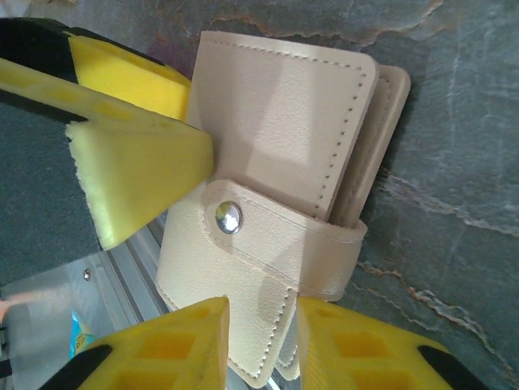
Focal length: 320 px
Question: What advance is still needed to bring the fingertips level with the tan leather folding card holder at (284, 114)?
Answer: about 2.0cm

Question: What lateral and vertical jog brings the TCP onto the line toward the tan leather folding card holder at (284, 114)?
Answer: right 0.6cm, up 5.4cm

